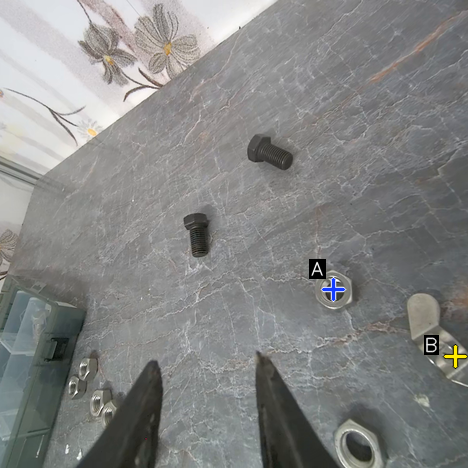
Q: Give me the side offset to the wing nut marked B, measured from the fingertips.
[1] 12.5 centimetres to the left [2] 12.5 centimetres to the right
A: 2
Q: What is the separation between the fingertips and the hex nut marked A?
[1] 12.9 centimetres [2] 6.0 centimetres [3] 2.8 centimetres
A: 1
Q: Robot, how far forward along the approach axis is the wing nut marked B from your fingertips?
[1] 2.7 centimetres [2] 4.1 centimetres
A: 1
